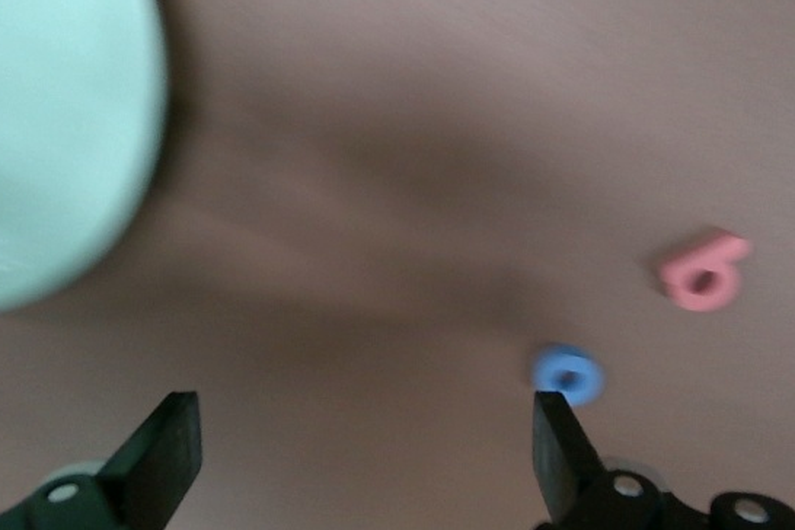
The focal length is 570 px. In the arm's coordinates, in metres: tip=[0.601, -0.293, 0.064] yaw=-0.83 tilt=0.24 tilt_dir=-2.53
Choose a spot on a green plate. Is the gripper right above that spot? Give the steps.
Green plate: at (51, 56)
Where the gripper would land: (383, 285)
Offset right in the image ≈ -0.115 m
Offset up in the image ≈ 0.096 m
Image right, in the arm's axes = (cos(yaw), sin(yaw)) = (cos(-0.83), sin(-0.83)) = (0.675, -0.738)
Image up, in the arm's axes = (-sin(yaw), cos(yaw)) = (0.738, 0.675)
Move = offset right × image right + offset up × image up = -0.115 × (0.675, -0.738) + 0.096 × (0.738, 0.675) = (-0.007, 0.150) m
Target = tip + move = (0.601, -0.293) + (-0.007, 0.150) = (0.594, -0.143) m
Distance to move = √((-0.007)² + 0.150²) = 0.150 m
Lined up (within 0.02 m)? 0.150 ≥ 0.02, so no
